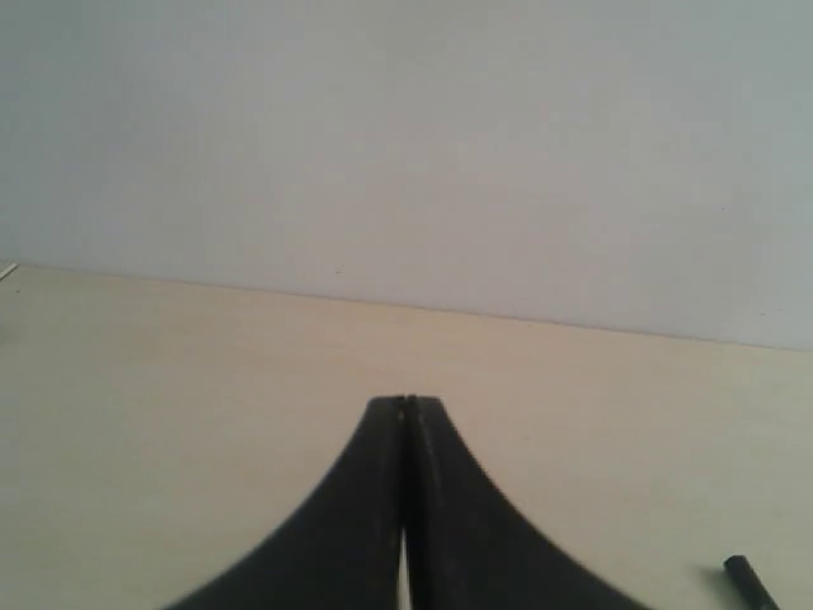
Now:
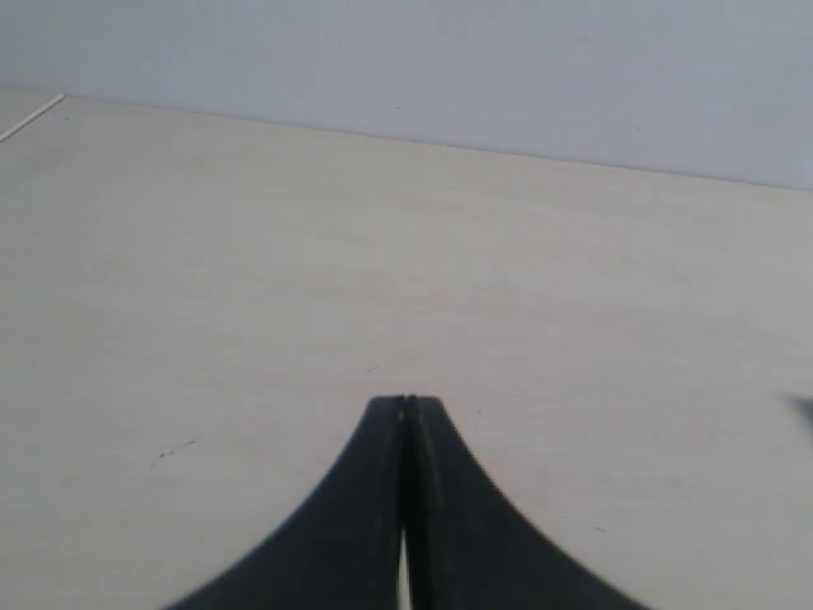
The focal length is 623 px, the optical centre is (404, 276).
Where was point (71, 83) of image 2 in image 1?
[30, 253]
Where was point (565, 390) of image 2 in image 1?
hidden
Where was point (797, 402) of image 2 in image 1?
[705, 581]
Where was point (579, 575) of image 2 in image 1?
on the gripper
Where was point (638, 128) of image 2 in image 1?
[560, 293]
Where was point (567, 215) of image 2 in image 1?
[499, 380]
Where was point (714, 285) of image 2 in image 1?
[632, 454]
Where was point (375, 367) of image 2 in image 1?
hidden
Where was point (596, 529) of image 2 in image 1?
out of view
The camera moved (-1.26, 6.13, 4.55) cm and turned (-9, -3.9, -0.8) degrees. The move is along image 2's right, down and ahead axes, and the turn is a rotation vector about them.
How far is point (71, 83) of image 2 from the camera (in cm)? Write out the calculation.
In image 1: (30, 253)
Lens distortion: small
Corrected for the turn = (30, 253) rotated by (9, 3.9, 0.8) degrees = (80, 151)
Parallax in y = 151 - 83 = 68 px
Pixels from centre = 151 - 276 = -125 px
Depth = (focal length × move down - pixels from centre × move ahead) / parallax = (623 × 6.13 - (-125) × 4.55) / 68 = (3818.99 - (-568.75)) / 68 = 4387.74 / 68 = 64.5 cm
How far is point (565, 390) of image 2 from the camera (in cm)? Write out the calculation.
In image 1: hidden, so can't triangulate
Estimated depth ≈ 37.4 cm
